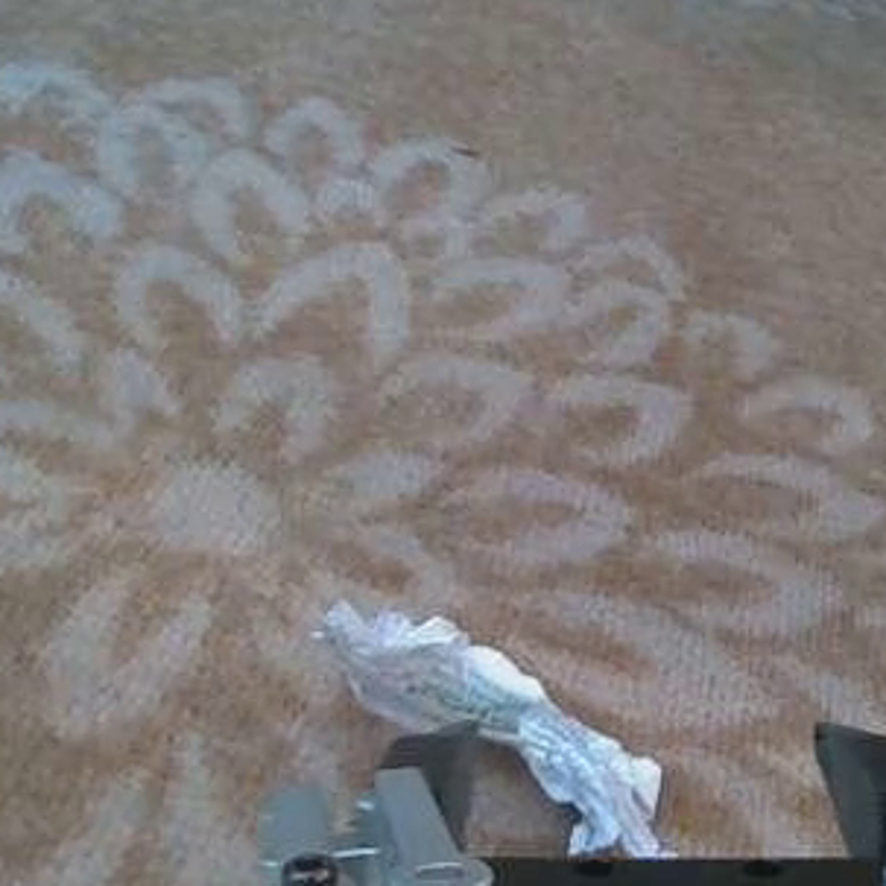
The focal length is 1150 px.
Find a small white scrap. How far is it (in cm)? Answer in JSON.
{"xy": [422, 676], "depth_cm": 24.3}
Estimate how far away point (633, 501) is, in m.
0.325
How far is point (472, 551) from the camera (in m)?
0.292
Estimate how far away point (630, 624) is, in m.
0.291
